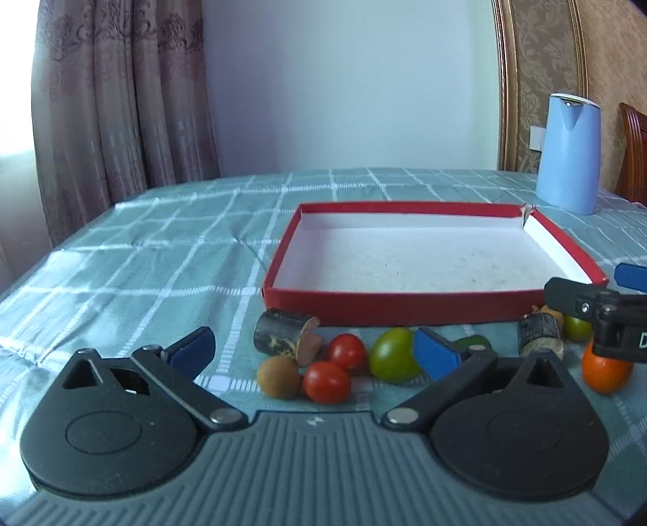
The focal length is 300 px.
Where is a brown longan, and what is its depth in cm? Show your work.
Location: (280, 377)
Endpoints: (256, 377), (302, 377)
Size in the image = 302 - 256 = 46 px
Physical size: about 2.6 cm
Depth = focal length * physical size / size in the image = 300 * 2.6 / 46 = 17.0 cm
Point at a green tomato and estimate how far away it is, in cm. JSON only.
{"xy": [392, 360], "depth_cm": 16.2}
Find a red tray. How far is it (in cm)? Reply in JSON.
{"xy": [404, 312], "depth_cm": 21.0}
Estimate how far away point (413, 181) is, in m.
0.587
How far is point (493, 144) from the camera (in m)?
0.981
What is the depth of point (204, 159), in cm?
129.6
